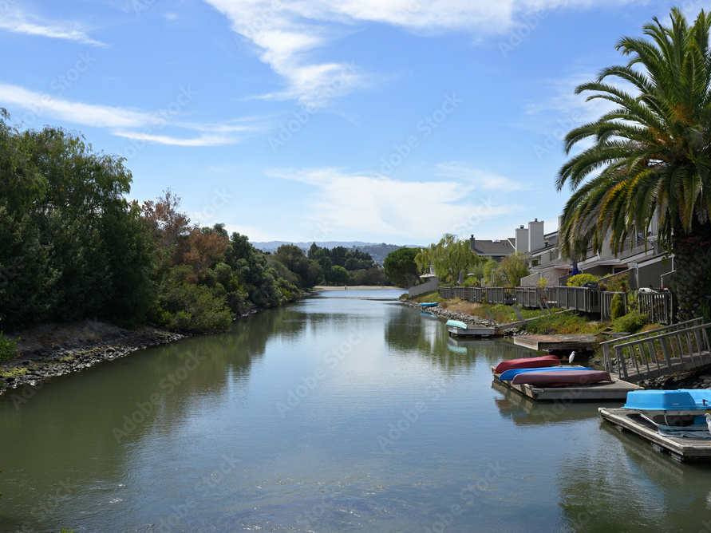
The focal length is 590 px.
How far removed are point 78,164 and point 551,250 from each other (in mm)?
40970

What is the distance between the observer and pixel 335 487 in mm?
11199

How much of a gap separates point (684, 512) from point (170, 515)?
862 centimetres

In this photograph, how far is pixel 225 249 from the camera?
64.3 m

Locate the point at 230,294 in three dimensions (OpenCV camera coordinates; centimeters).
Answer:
(-1225, 278, 5746)

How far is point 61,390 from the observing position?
2084 centimetres

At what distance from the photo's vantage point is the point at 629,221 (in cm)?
1754

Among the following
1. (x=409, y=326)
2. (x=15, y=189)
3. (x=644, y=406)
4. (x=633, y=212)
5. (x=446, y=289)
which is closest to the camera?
(x=644, y=406)

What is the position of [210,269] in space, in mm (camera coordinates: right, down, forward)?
(-13698, 269, 55438)

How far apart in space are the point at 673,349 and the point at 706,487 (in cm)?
850

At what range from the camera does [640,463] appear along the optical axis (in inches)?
476

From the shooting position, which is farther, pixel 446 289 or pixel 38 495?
pixel 446 289

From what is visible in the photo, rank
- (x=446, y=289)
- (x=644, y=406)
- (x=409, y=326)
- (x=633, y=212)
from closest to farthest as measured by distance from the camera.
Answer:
(x=644, y=406)
(x=633, y=212)
(x=409, y=326)
(x=446, y=289)

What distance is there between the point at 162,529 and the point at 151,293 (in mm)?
27445

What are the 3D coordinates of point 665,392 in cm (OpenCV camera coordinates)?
(651, 264, 1226)

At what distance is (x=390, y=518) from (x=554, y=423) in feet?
25.6

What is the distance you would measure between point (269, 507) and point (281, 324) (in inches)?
1669

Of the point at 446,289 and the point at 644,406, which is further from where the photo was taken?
the point at 446,289

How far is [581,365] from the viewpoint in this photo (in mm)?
24384

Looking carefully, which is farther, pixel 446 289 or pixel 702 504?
pixel 446 289

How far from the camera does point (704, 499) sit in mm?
10179

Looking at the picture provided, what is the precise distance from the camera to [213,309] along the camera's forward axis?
4416cm

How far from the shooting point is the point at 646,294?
22.8 m
